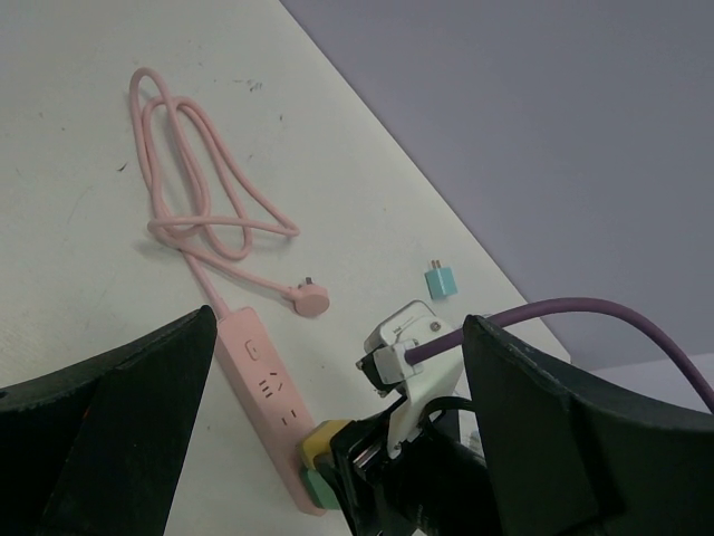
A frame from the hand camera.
In this photo, is the gripper on the right or the left side of the round pink plug seen at [309, 297]? Answer in JSON.
Answer:
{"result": "right"}
which way from the yellow plug seen at [319, 441] is the gripper in the image, left or right? Answer in JSON.
Answer:
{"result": "right"}
Down or up in the picture: which way must the round pink plug seen at [309, 297] go to end up at the yellow plug seen at [319, 441]? Answer in JSON.
Answer:
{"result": "down"}
